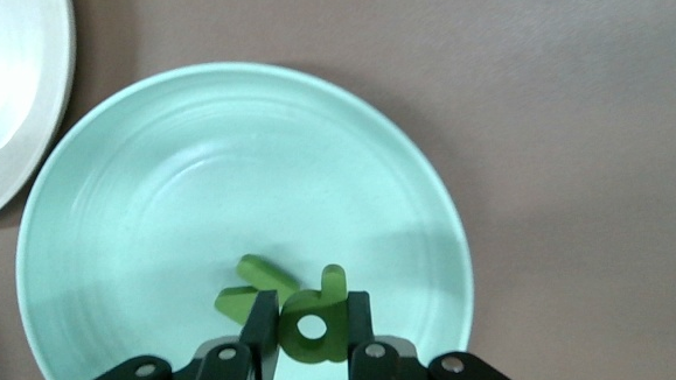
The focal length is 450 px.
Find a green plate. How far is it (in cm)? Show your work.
Position in the image: (214, 162)
Endpoints: (19, 239), (451, 200)
Size in the image = √((451 - 19)² + (239 - 200)²) = 434 px
Real size ≈ 18.7 cm
Distance = focal length · real size / size in the image = 450 · 18.7 / 434 = 19.4 cm
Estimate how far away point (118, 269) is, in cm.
22.0
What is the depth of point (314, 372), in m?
0.221
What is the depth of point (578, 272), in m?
0.210
